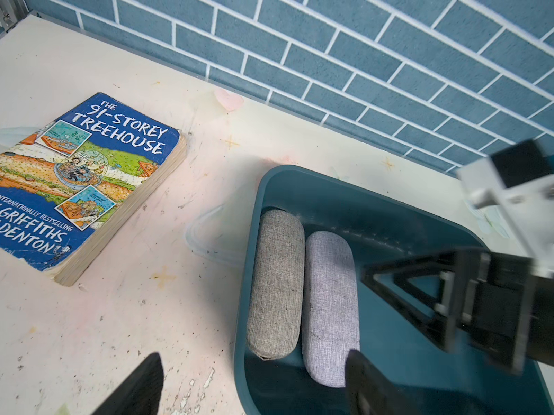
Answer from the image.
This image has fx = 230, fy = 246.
[request] Going by depth from the camera, is the spot at pixel x=395, y=403 the nearer one relative to the spot at pixel x=122, y=111?
[reply] Yes.
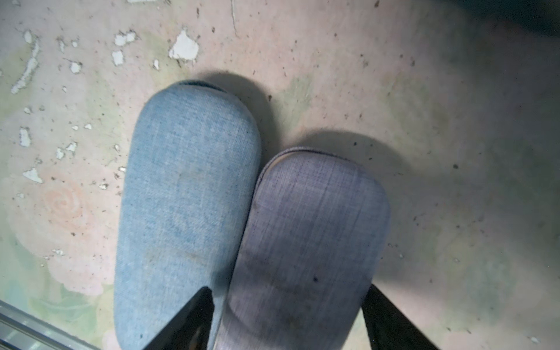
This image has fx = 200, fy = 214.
[request] Going by depth from the camera, is the spot at pixel x=84, y=184 the nearer one relative to the spot at pixel x=203, y=167?
[reply] No.
